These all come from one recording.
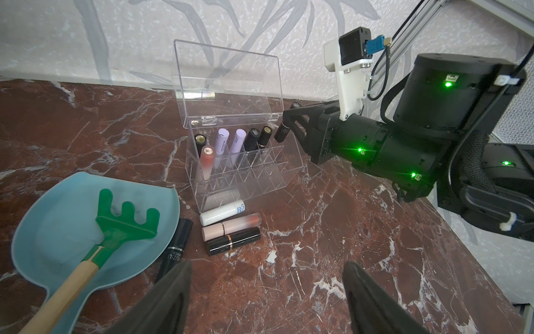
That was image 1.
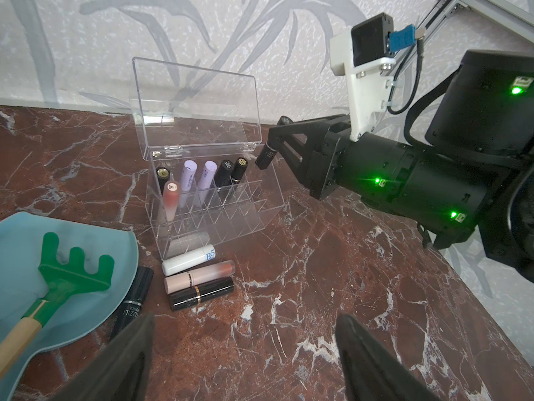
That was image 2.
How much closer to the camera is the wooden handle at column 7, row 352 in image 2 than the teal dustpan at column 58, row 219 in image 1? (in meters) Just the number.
0.049
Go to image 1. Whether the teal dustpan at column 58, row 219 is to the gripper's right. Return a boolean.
False
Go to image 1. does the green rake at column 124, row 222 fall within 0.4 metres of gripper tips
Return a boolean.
True
